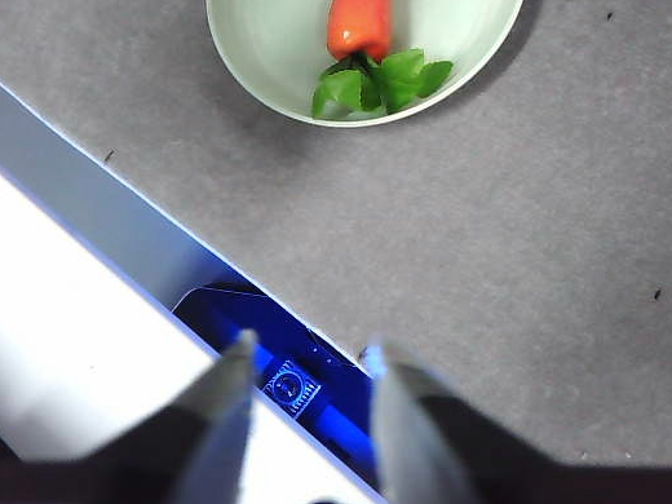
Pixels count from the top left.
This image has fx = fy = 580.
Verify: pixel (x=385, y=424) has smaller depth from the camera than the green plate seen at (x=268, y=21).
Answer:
yes
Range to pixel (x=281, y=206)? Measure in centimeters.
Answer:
It's 37 centimeters away.
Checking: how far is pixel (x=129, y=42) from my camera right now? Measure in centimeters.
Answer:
Close to 40 centimeters.
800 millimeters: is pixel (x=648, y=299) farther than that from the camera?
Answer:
no
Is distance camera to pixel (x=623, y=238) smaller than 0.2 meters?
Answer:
no
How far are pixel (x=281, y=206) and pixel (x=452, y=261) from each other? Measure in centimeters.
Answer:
That's roughly 11 centimeters.
